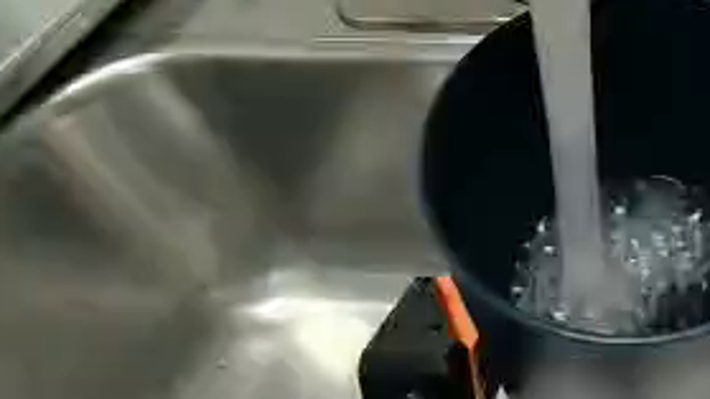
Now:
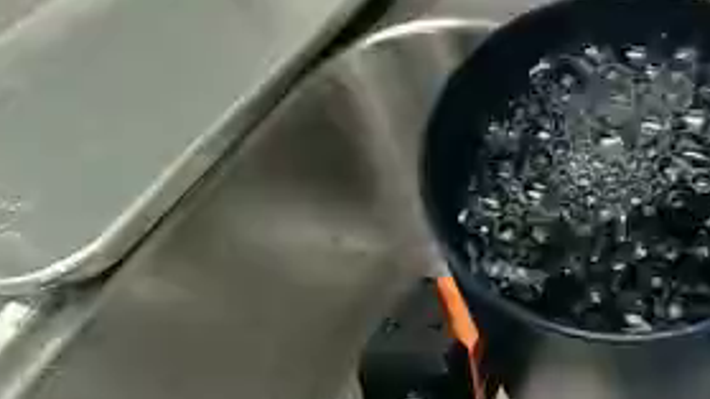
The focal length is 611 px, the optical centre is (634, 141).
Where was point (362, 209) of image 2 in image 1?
[115, 264]
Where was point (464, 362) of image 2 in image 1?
on the gripper
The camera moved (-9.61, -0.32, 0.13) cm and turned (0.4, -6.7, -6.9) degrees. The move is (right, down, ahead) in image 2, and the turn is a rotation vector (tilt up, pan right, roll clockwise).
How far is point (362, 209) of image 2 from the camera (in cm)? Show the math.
Match in image 1: (115, 264)
Lens distortion: small
With the camera's turn undone = (115, 264) rotated by (-0.4, 6.7, 6.9) degrees = (217, 204)
Parallax in x = 217 - 362 = -145 px
Pixels from centre = 217 - 634 = -417 px
Depth = (focal length * move right - pixels from centre * move ahead) / parallax = (611 * (-9.61) - (-417) * 0.13) / (-145) = (-5871.71 - (-54.21)) / (-145) = -5817.5 / (-145) = 40.1 cm
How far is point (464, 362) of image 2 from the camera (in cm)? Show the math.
Match in image 1: it moves with the camera, so can't triangulate
Depth ~ 13.2 cm
